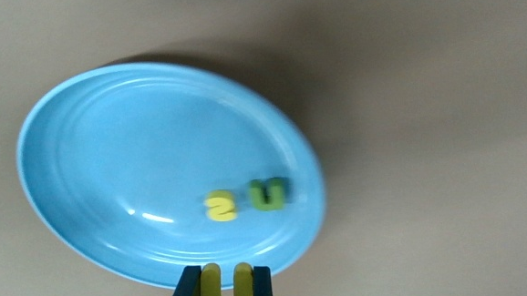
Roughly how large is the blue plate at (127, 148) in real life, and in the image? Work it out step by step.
Real size ≈ 19.0 cm
Opposite edges: (19, 175), (321, 175)
Apparent size = 321 − 19 = 302 px
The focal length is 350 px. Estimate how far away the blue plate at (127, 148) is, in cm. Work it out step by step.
Distance = focal length × real size ÷ apparent size = 350 × 19.0 ÷ 302 = 22.0 cm
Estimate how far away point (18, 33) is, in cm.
19.4
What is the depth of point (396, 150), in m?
0.227
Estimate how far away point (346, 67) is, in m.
0.196
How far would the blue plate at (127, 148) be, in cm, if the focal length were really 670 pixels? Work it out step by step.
Distance = focal length × real size ÷ apparent size = 670 × 19.0 ÷ 302 = 42.2 cm
